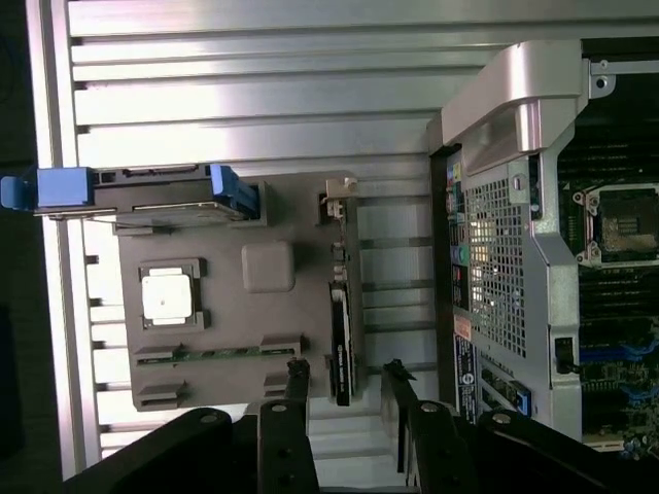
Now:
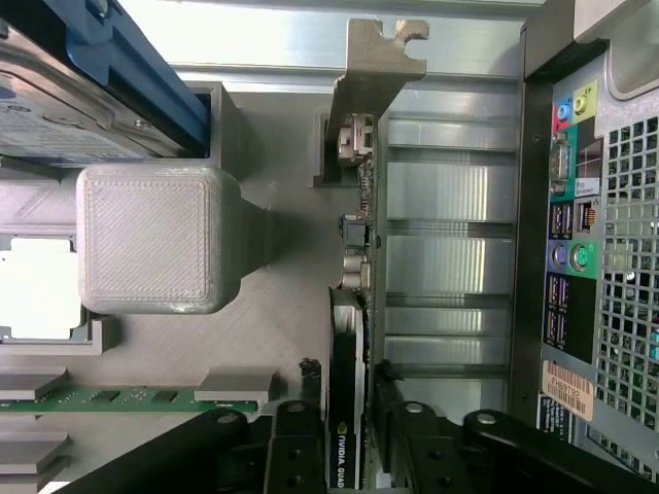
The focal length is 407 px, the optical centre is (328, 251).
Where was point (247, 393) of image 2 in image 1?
[288, 344]
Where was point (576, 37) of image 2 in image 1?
[444, 144]
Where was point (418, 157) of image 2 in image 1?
[375, 203]
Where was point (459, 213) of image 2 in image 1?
[402, 233]
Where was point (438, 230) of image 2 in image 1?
[390, 244]
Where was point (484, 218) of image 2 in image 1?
[417, 235]
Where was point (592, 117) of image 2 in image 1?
[460, 181]
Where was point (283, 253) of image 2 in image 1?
[301, 265]
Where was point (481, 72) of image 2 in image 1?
[408, 150]
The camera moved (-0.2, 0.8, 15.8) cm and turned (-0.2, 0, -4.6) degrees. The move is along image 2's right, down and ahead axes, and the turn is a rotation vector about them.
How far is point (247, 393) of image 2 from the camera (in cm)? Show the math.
In image 1: (288, 344)
Lens distortion: small
With the camera's turn undone = (288, 344) rotated by (0.2, 0, 4.6) degrees = (281, 339)
Parallax in y = 339 - 393 = -54 px
Pixels from centre = 339 - 251 = 88 px
Depth = (focal length * move down - pixels from centre * move ahead) / parallax = (407 * 0.8 - 88 * 15.8) / (-54) = (325.6 - 1390.4) / (-54) = -1064.8 / (-54) = 19.7 cm
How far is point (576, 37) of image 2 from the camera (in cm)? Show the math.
In image 1: (444, 144)
Lens distortion: small
With the camera's turn undone = (444, 144) rotated by (0.2, 0, 4.6) degrees = (452, 152)
Parallax in x = 452 - 576 = -124 px
Pixels from centre = 452 - 328 = 124 px
Depth = (focal length * move right - pixels from centre * move ahead) / parallax = (407 * (-0.2) - 124 * 15.8) / (-124) = (-81.4 - 1959.2) / (-124) = -2040.6 / (-124) = 16.5 cm
